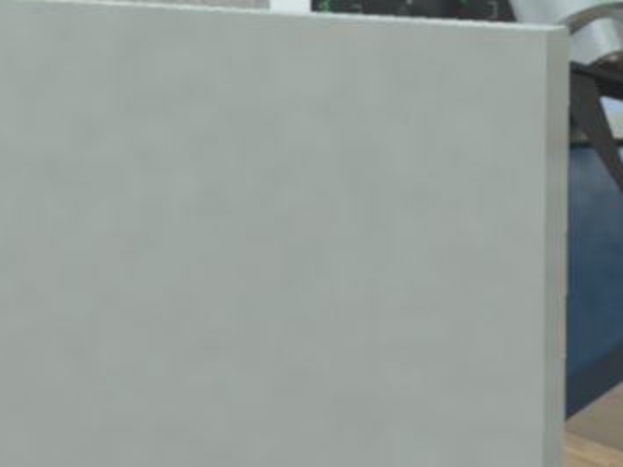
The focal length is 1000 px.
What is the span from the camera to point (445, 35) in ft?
1.657

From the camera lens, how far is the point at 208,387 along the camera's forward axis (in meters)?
0.741

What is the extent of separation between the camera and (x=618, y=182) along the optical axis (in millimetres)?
512

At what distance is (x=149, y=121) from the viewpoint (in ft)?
2.356

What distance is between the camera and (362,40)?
1.803 ft

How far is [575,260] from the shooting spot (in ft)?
2.394
